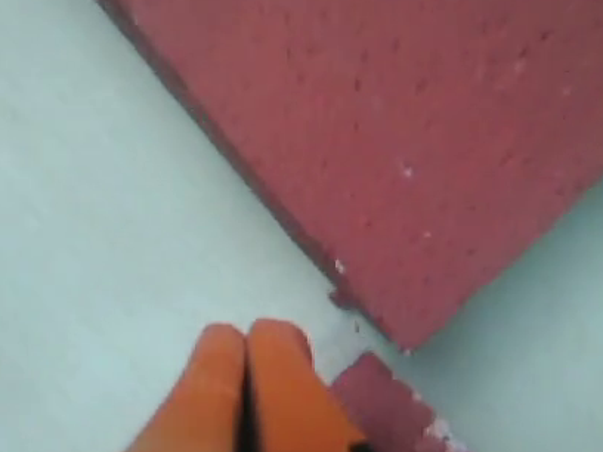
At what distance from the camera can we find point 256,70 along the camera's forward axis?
0.475 ft

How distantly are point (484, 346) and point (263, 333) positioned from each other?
0.131 metres

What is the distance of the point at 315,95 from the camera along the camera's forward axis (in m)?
0.149

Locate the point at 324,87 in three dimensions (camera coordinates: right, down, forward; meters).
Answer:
(0.005, -0.028, 0.149)

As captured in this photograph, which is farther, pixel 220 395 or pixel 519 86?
pixel 519 86

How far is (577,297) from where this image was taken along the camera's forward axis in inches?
9.02

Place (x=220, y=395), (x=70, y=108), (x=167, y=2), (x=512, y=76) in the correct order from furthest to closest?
(x=70, y=108) → (x=512, y=76) → (x=167, y=2) → (x=220, y=395)

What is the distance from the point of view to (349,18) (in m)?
0.147

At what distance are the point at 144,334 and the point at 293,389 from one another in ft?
0.377

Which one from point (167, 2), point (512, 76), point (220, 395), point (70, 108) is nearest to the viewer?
point (220, 395)

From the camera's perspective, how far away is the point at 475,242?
6.48 inches

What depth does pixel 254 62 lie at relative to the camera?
14.4 centimetres

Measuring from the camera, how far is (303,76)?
0.147m

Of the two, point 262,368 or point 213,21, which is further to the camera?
point 213,21

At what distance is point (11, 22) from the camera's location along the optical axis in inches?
6.88

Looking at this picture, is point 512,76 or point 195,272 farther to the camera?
point 195,272

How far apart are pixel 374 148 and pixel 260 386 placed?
0.073 metres

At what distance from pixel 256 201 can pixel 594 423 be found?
0.424 ft

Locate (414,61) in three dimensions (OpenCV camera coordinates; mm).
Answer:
(24, -35, 153)

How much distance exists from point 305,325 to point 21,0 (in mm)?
116

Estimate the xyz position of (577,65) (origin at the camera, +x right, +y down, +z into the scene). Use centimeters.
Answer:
(6.0, -3.5, 16.2)

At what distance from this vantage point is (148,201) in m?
0.193
